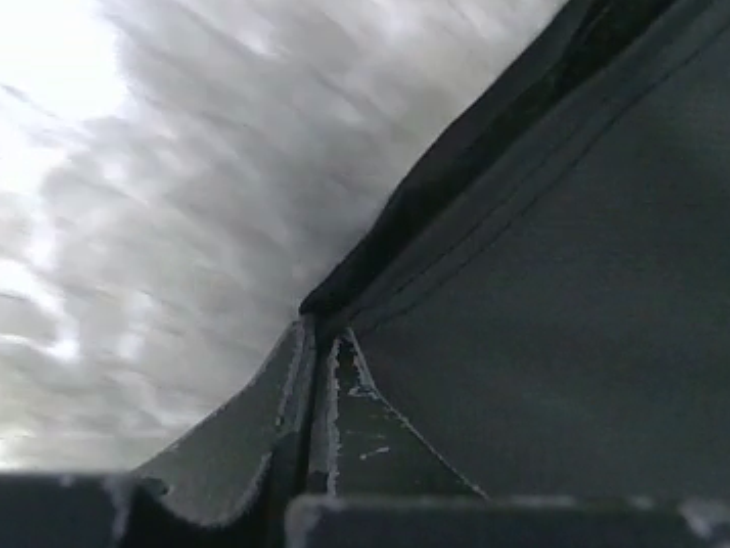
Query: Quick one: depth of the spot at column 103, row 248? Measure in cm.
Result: The spot at column 103, row 248 has a depth from the camera of 14.5 cm.
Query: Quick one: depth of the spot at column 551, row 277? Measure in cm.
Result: The spot at column 551, row 277 has a depth from the camera of 16.8 cm.
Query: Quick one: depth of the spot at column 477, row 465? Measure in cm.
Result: The spot at column 477, row 465 has a depth from the camera of 18.2 cm.
